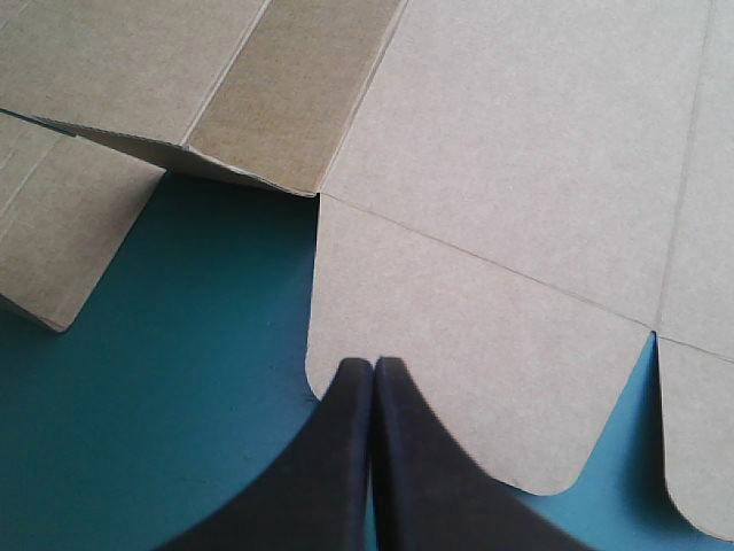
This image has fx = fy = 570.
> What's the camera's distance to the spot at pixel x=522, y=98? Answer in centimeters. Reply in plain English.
The spot at pixel x=522, y=98 appears at a camera distance of 35.3 cm.
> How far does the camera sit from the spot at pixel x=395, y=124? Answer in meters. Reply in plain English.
Looking through the camera, the spot at pixel x=395, y=124 is about 0.344 m away.
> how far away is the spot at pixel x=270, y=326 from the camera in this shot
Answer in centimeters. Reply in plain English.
The spot at pixel x=270, y=326 sits 29.6 cm from the camera.
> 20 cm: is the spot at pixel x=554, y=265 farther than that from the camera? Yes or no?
Yes
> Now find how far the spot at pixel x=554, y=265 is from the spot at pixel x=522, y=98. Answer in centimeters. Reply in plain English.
A string stretched from the spot at pixel x=522, y=98 to the spot at pixel x=554, y=265 would measure 11.3 cm.
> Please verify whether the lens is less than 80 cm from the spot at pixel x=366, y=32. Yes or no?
Yes
